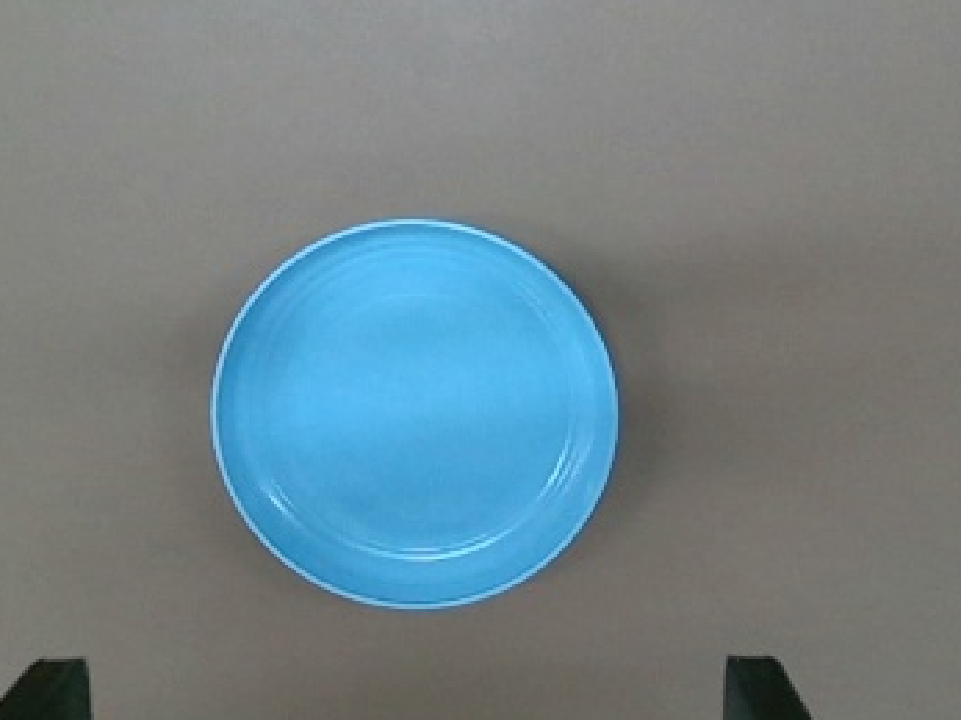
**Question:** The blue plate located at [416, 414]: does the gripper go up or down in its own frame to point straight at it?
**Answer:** down

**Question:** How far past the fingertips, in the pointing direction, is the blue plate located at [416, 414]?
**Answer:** roughly 37.5 centimeters

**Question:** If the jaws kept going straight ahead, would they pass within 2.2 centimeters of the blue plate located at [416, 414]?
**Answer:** no

